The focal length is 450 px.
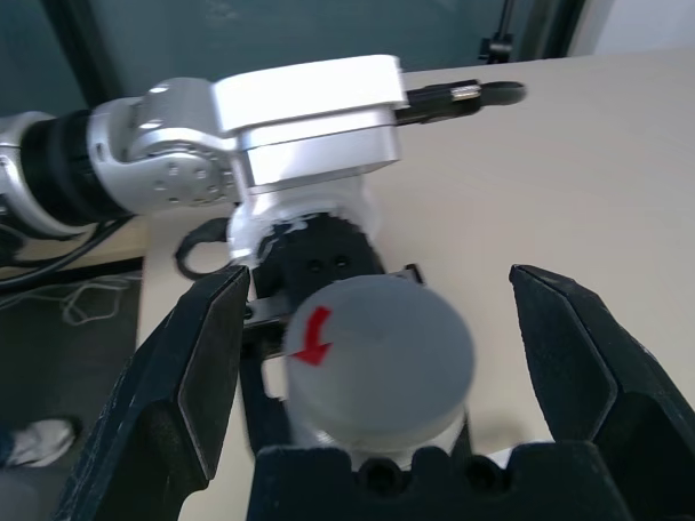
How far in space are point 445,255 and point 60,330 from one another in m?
0.97

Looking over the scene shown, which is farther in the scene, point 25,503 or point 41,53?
point 41,53

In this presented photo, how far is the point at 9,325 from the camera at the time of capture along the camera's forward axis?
102.8 centimetres

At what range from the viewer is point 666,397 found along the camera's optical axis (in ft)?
0.24

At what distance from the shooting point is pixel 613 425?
7.7 cm

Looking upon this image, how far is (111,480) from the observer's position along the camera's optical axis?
0.06 meters

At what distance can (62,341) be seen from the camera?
39.59 inches

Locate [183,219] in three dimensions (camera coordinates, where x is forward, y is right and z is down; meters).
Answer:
(0.456, -0.168, -0.041)

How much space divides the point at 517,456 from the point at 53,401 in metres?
1.09

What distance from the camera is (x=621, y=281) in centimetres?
41.5

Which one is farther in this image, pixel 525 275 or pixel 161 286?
pixel 161 286

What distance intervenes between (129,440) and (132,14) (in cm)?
122.1

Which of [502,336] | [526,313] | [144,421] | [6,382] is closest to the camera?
[144,421]

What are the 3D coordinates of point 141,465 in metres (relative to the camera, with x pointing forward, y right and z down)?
(0.071, -0.033, 0.033)

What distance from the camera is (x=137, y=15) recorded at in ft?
3.38

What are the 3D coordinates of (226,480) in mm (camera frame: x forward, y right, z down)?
(296, -80, 146)

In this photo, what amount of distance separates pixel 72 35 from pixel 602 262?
116.9cm

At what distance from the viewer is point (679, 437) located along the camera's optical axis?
0.07 meters

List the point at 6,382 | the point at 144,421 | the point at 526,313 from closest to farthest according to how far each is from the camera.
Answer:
the point at 144,421 < the point at 526,313 < the point at 6,382

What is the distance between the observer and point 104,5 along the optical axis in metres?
0.99

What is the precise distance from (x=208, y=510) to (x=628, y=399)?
285 millimetres

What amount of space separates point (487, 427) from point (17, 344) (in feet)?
3.55

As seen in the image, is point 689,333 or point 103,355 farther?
point 103,355
